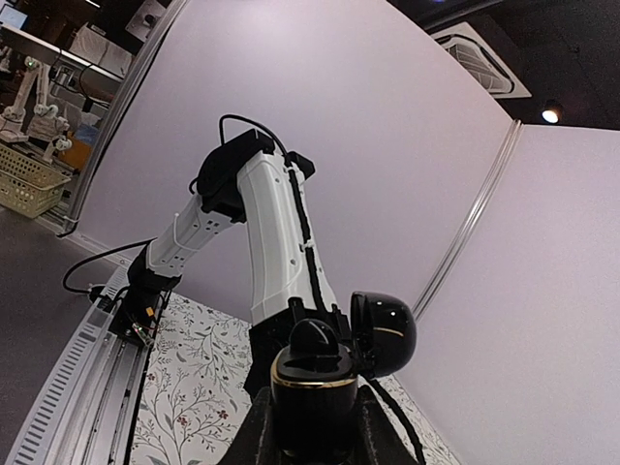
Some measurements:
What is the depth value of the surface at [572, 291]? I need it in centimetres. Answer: Approximately 59.5 cm.
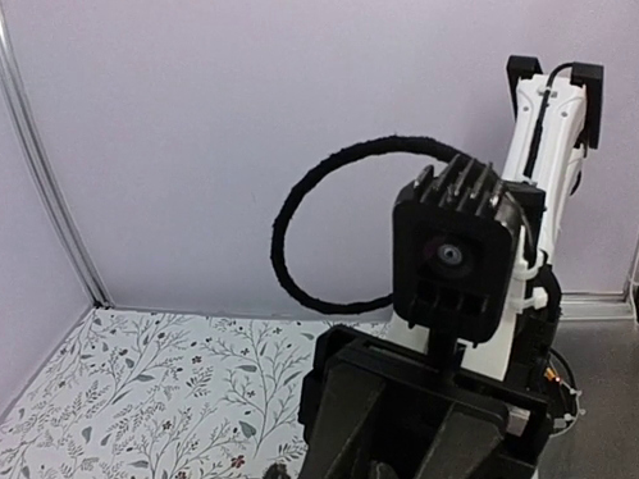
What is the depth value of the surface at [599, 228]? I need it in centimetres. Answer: Approximately 54.2 cm.
